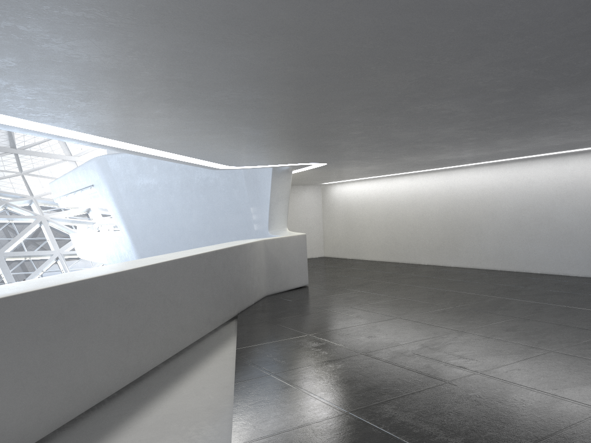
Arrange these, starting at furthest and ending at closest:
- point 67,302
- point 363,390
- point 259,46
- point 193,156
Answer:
1. point 193,156
2. point 363,390
3. point 67,302
4. point 259,46

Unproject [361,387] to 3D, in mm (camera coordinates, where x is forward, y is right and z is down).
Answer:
(6915, 893, 2242)

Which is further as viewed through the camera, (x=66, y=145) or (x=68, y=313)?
(x=66, y=145)

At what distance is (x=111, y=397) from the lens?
7304mm

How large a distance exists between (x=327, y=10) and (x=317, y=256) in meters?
23.6

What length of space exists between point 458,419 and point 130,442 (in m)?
3.69

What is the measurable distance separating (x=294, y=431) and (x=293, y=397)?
106 centimetres

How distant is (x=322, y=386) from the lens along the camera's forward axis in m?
7.03

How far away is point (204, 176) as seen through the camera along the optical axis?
22024 millimetres

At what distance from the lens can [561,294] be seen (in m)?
13.1

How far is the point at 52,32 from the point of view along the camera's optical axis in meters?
3.90

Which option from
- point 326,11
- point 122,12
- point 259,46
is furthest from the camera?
point 259,46

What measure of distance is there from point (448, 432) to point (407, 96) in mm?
4271

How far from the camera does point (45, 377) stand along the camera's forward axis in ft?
19.3

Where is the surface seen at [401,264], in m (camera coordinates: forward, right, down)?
(21.87, 4.52, 1.84)

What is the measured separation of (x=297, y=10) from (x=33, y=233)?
51330 mm

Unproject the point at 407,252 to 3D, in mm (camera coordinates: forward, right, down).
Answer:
(22197, 4868, 1364)

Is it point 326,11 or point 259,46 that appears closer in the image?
point 326,11

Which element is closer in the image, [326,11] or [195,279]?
[326,11]

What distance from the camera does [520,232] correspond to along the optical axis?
1762 cm

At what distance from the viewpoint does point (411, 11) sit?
4.00 metres

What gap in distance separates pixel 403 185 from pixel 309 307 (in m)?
10.9

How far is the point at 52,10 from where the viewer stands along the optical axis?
3.52 meters
